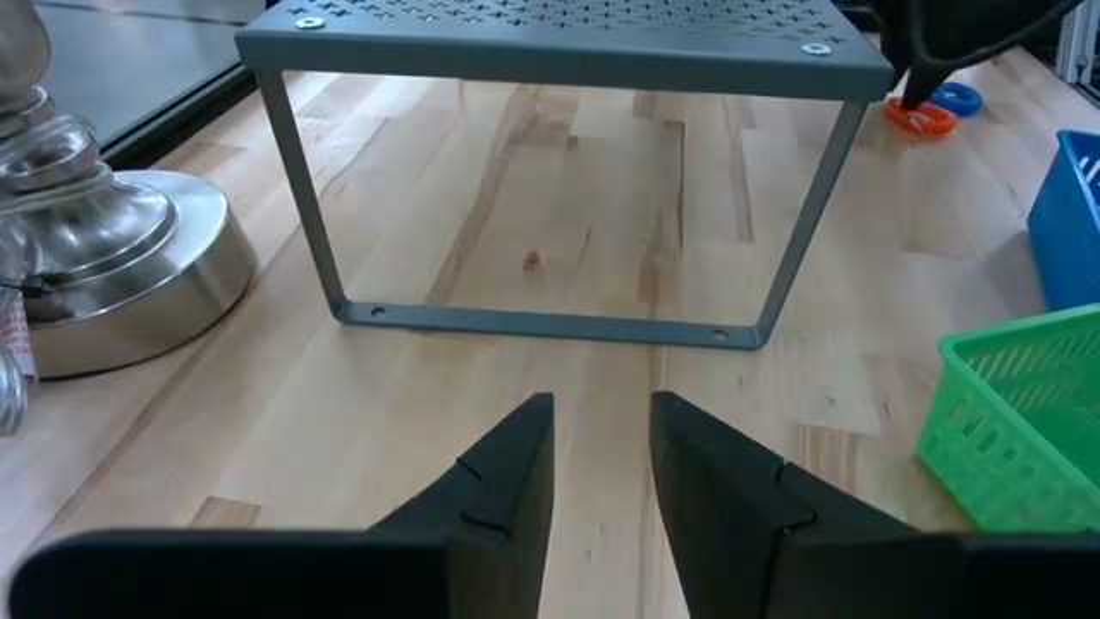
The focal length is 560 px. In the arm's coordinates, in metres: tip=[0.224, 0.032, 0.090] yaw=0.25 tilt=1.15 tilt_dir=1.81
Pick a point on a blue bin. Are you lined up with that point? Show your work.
Blue bin: at (1063, 220)
Going straight down, the gripper lands at: (580, 606)
Offset right in the image ~ 0.268 m
Offset up in the image ~ 0.186 m
Image right, in the arm's axes = (cos(yaw), sin(yaw)) = (cos(0.25), sin(0.25)) = (0.969, 0.247)
Image up, in the arm's axes = (-sin(yaw), cos(yaw)) = (-0.247, 0.969)
Move = offset right * image right + offset up * image up = 0.268 * (0.969, 0.247) + 0.186 * (-0.247, 0.969) = (0.214, 0.246) m
New position = tip + move = (0.224, 0.032) + (0.214, 0.246) = (0.438, 0.278) m
Length of the move = sqrt(0.214**2 + 0.246**2) = 0.326 m
Lined up (within 0.02 m)? 0.326 >= 0.02, so no
